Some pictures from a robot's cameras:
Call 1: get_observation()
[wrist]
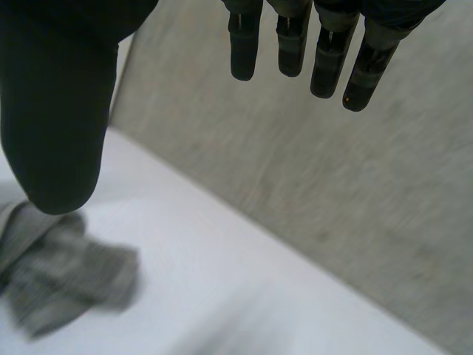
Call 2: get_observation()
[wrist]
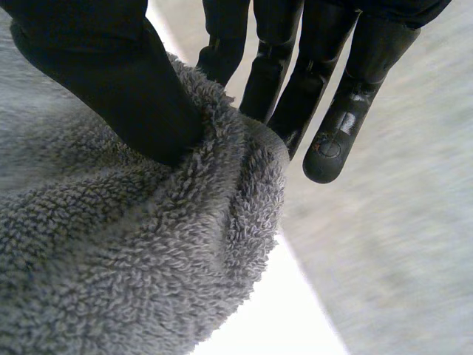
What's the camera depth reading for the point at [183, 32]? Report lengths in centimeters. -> 75.2 cm.
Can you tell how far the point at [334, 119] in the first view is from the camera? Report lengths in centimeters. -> 65.8 cm.
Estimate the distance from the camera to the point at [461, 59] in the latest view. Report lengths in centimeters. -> 47.2 cm.
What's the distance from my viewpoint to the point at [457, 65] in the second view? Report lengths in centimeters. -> 47.5 cm.
